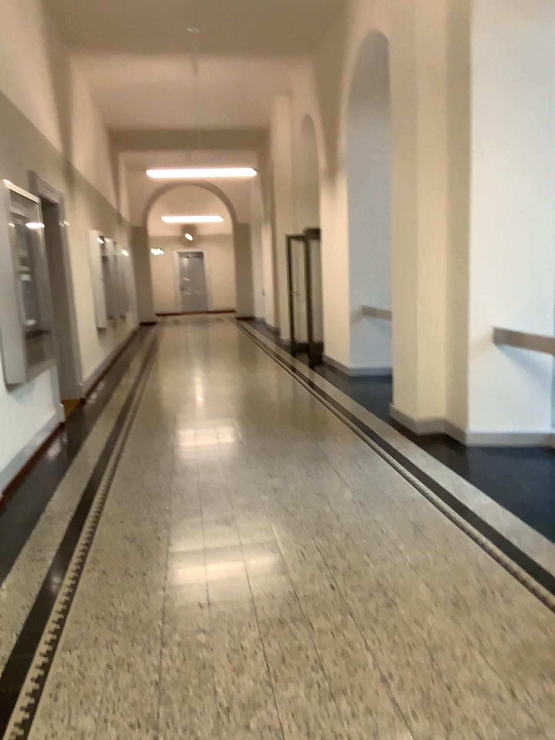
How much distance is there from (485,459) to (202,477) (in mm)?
2134

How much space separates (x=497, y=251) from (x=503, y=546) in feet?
7.98

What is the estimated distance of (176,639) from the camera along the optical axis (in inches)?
99.1

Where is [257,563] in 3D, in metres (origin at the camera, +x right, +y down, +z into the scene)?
(-0.11, 1.00, 3.14)

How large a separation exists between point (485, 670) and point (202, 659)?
1058 mm

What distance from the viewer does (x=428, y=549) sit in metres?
3.22

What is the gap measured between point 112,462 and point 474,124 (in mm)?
3855

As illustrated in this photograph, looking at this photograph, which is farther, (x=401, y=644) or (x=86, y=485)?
(x=86, y=485)

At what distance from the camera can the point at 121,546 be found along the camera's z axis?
11.2ft

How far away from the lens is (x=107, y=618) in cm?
270

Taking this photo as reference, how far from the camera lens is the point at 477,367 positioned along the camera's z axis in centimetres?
487

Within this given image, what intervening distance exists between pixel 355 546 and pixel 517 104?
11.2 feet

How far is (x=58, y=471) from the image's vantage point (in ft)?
15.8

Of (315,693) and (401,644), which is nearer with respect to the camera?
(315,693)

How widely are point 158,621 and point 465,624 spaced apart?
129 centimetres

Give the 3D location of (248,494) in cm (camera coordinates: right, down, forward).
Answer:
(-20, 85, 415)

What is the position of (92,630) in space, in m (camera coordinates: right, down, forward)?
(-0.79, 1.11, 2.61)

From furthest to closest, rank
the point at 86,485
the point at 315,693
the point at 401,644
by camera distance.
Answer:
1. the point at 86,485
2. the point at 401,644
3. the point at 315,693

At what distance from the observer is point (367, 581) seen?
9.58 feet

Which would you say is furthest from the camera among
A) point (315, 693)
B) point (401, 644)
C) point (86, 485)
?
point (86, 485)

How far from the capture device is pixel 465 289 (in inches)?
189

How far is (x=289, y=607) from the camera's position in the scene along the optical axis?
2723 millimetres
